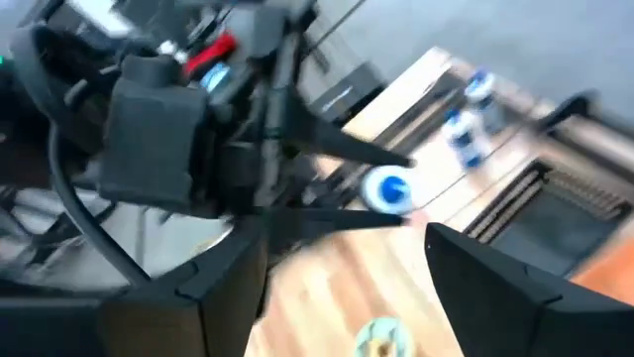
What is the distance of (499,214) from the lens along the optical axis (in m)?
0.42

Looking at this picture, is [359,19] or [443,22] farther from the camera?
[359,19]

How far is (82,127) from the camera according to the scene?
0.15 meters

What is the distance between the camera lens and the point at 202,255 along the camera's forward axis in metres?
0.08

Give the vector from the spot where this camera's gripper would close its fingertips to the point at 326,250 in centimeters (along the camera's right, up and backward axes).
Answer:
(0.6, -11.2, -48.5)

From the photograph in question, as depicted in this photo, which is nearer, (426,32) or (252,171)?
(252,171)

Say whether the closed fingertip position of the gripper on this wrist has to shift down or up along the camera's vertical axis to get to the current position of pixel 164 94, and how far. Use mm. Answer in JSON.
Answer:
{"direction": "up", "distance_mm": 51}

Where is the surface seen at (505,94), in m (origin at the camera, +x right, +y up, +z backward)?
(0.295, 0.133, -0.502)

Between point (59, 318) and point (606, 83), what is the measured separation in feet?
5.59

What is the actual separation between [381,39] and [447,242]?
7.985 ft

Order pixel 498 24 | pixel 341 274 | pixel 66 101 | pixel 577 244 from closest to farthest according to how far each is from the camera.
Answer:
pixel 66 101, pixel 577 244, pixel 341 274, pixel 498 24

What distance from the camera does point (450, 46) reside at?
1835 millimetres

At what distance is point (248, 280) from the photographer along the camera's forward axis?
0.282 feet

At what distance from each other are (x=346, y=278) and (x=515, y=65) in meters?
1.49

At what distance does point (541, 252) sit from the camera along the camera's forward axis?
1.306 feet

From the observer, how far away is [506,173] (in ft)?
1.54

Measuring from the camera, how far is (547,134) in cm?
44.7

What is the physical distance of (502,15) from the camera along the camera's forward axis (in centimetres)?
172.2

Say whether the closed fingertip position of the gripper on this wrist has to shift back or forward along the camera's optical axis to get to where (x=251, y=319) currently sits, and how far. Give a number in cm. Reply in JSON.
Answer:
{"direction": "back", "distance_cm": 1.9}

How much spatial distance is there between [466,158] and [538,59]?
1359 mm

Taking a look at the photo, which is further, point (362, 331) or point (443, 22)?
point (443, 22)

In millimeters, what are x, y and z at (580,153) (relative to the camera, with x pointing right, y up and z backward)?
(339, 34, -413)

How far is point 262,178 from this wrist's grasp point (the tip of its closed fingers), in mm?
71

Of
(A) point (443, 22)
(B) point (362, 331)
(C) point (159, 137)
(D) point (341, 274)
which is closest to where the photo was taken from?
(C) point (159, 137)

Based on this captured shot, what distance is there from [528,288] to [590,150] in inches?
18.04

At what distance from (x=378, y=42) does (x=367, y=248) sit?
207.5 centimetres

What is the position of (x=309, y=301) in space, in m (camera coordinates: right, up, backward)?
(-0.014, -0.213, -0.560)
